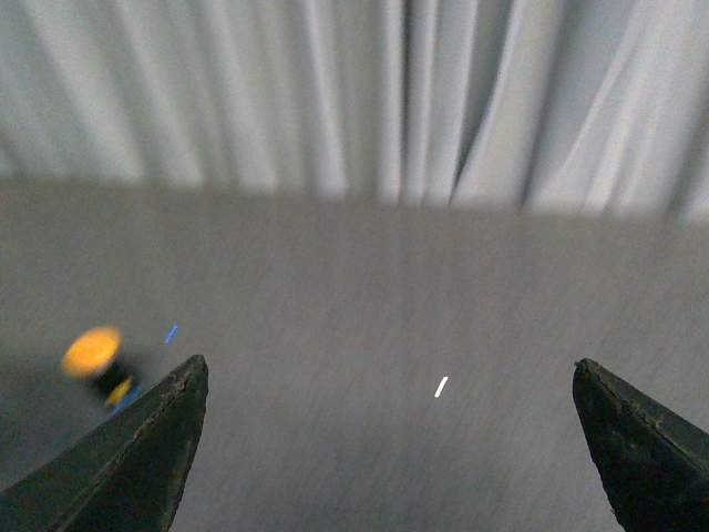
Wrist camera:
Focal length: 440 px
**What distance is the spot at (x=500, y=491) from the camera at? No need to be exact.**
roughly 30 cm

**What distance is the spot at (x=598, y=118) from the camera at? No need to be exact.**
roughly 52 cm

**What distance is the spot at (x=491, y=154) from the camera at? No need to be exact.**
roughly 60 cm

